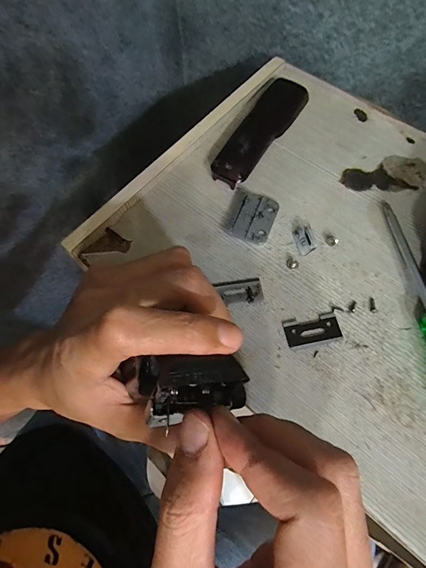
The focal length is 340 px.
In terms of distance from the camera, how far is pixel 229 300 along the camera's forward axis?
26.3 cm

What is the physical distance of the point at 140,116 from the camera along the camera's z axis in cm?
56.9

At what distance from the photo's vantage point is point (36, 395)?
0.686 feet

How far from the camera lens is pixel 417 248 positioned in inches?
10.79

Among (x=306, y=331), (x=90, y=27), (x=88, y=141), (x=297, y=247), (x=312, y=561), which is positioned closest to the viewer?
(x=312, y=561)

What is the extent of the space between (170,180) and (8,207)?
0.29 m

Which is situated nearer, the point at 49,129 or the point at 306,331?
the point at 306,331

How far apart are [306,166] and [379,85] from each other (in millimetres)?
130

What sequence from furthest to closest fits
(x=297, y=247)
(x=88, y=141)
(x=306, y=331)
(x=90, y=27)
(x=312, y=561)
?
1. (x=88, y=141)
2. (x=90, y=27)
3. (x=297, y=247)
4. (x=306, y=331)
5. (x=312, y=561)

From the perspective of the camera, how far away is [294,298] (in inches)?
10.34

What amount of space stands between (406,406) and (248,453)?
0.16m

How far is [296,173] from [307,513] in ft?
0.90

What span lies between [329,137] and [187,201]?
15.2 cm

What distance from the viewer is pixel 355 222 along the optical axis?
0.29 metres

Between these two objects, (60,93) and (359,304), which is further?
(60,93)

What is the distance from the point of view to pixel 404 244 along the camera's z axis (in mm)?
276

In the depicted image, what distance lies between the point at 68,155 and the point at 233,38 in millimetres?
280

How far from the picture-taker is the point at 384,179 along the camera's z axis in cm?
30.2

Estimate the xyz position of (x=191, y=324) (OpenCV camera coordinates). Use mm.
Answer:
(-8, 16, 130)

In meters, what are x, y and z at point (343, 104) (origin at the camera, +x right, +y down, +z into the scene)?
(0.131, -0.180, 0.338)

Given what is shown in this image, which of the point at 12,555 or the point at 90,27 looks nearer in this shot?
the point at 12,555

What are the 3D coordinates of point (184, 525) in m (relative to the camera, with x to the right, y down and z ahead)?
(-0.010, 0.085, 0.118)

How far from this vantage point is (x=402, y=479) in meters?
0.21
